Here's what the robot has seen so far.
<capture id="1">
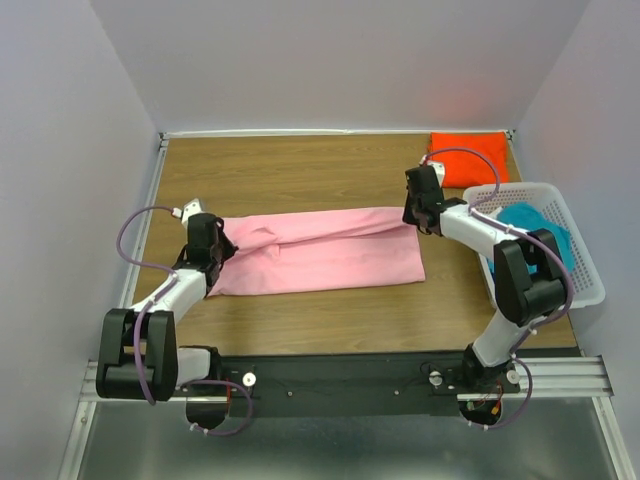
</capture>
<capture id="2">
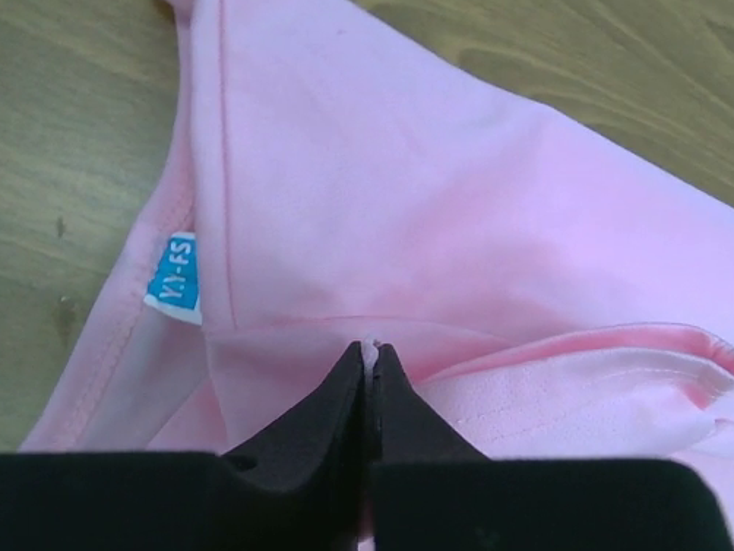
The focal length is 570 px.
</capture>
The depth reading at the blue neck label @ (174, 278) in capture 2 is 164 mm.
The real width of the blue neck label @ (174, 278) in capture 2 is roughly 14 mm.
